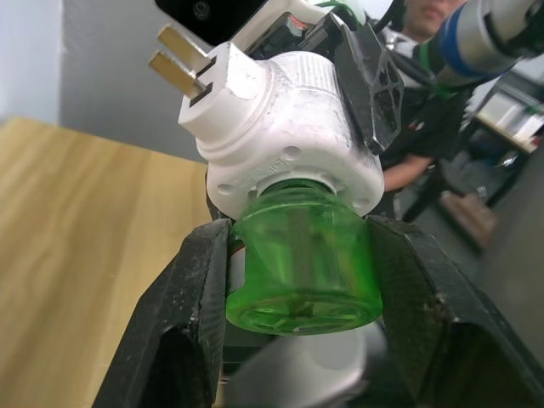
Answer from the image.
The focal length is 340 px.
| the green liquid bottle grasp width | 33 mm |
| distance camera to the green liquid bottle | 75 mm |
